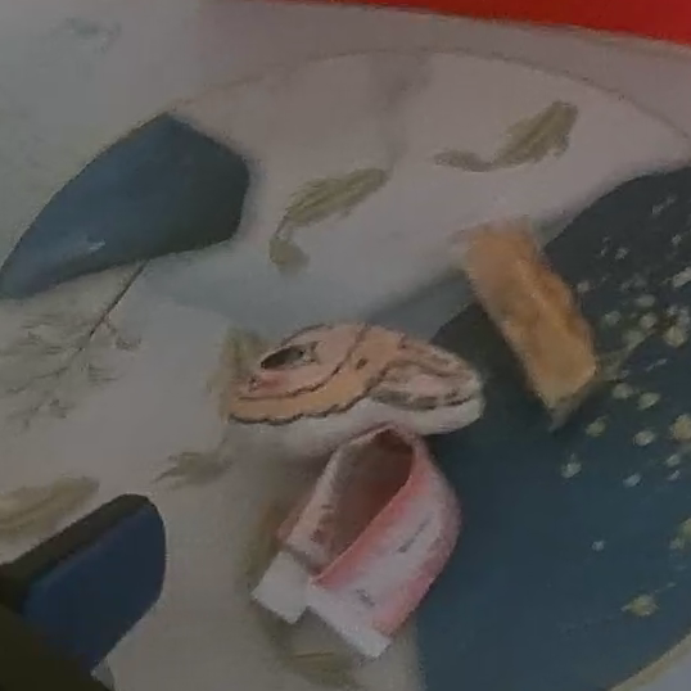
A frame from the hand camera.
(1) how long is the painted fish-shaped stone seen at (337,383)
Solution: 5 cm
